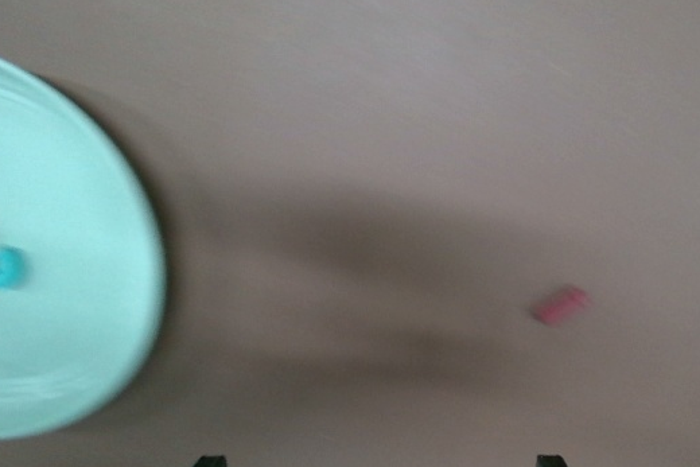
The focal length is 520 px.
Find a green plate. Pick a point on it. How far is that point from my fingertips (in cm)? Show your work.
Where the fingertips would meet: pixel (383, 466), depth ≈ 16.4 cm
Green plate: pixel (69, 334), depth ≈ 28.1 cm
Forward = object depth - fingertip depth = 28.1 - 16.4 = 11.7 cm
Right of the fingertips ≈ -17.8 cm
Down from the fingertips ≈ -2.7 cm
Straight-line distance = √(forward² + right² + down²) = √(11.7² + (-17.8)² + (-2.7)²) = 21.5 cm
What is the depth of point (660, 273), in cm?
29.9
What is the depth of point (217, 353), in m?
0.296
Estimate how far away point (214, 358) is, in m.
0.297
